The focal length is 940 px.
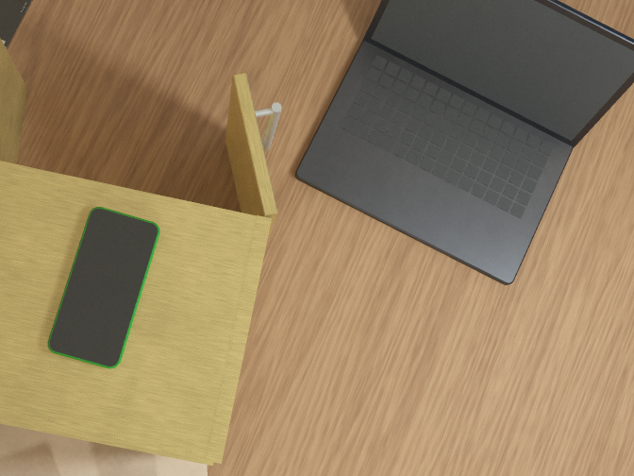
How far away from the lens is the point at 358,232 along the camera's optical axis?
1.21 m

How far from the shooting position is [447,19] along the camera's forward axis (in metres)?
1.17

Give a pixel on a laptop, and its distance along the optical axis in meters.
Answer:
(468,120), 1.244 meters

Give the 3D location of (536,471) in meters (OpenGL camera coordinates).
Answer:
(0.275, -0.293, -1.190)

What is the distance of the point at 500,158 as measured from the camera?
1241mm

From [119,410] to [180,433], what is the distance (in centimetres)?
6.3

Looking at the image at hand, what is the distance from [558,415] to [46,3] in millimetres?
844

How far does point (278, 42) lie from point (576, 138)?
41.1 centimetres

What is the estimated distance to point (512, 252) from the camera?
1.22m

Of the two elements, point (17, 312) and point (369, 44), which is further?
point (369, 44)

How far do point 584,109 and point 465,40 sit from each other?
0.17 metres

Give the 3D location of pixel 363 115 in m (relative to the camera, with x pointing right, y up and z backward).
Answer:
(0.061, 0.159, -1.227)

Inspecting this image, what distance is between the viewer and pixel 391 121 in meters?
1.23

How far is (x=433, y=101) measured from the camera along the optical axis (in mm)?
1244

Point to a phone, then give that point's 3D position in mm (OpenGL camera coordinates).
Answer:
(104, 288), at (-205, -49, -900)

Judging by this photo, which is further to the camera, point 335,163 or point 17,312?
point 335,163

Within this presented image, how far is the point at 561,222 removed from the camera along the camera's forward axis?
1.25 m

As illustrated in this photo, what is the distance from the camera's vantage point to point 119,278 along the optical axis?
904 mm

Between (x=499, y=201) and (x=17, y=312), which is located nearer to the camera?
(x=17, y=312)
